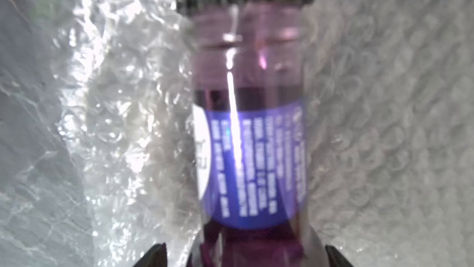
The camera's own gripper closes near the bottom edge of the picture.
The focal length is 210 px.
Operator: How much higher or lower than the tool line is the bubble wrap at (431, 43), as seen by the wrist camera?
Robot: up by 8 centimetres
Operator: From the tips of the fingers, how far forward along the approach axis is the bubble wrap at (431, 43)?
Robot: 2 centimetres
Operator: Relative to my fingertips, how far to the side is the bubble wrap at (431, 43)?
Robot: right by 7 centimetres
